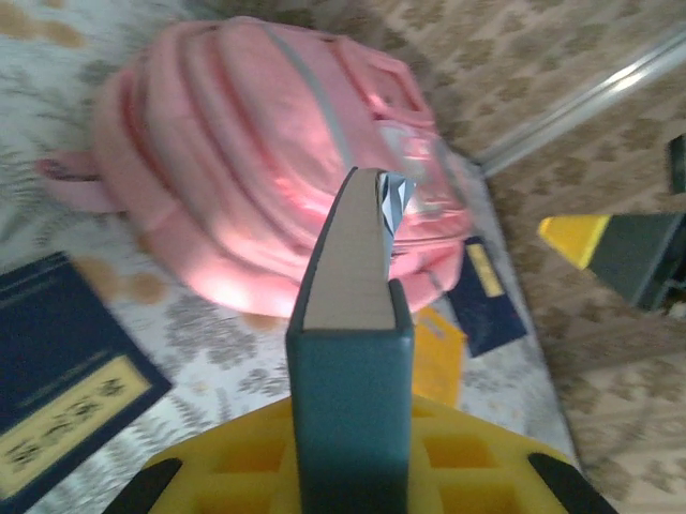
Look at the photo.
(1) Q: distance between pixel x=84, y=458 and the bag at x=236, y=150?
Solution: 0.231 meters
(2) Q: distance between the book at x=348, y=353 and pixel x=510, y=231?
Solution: 0.961 meters
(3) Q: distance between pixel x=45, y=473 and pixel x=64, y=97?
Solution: 0.293 meters
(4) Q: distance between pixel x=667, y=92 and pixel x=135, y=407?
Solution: 0.954 meters
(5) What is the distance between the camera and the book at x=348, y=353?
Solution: 0.049 meters
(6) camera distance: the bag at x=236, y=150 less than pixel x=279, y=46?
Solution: yes
